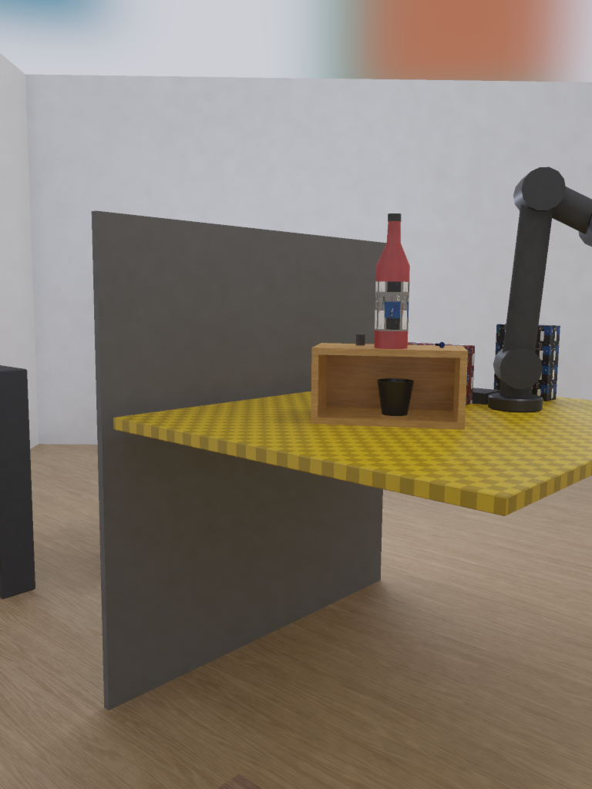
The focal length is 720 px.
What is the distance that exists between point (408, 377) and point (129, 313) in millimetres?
704

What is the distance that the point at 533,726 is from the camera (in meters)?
1.794

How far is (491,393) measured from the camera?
79.67 inches

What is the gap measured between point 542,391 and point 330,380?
0.675m

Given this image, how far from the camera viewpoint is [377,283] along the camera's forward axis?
5.371 feet

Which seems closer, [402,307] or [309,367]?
[402,307]

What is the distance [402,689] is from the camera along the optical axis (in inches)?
77.08

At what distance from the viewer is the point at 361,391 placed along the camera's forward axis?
1.819 metres

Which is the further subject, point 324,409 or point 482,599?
point 482,599

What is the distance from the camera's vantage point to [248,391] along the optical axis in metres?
2.103

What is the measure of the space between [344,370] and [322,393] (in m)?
0.111

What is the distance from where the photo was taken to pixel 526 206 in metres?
1.835

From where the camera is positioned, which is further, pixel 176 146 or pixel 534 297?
pixel 176 146

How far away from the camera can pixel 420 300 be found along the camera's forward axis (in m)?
5.032

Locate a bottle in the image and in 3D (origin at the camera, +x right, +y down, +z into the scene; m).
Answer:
(392, 291), at (0.215, -0.229, 1.614)

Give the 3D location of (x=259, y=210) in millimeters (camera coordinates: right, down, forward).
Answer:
(-250, -1254, 4943)

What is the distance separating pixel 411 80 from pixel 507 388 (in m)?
3.612

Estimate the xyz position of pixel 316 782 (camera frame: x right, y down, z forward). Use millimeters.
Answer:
(44, 844, 1577)
